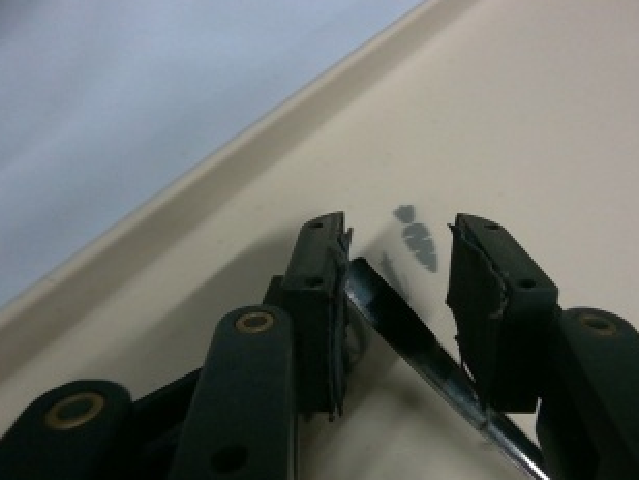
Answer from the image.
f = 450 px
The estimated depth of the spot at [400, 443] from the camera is 103 mm.
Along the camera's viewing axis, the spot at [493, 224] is 90 mm out.
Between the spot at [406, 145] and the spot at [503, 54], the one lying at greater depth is the spot at [503, 54].
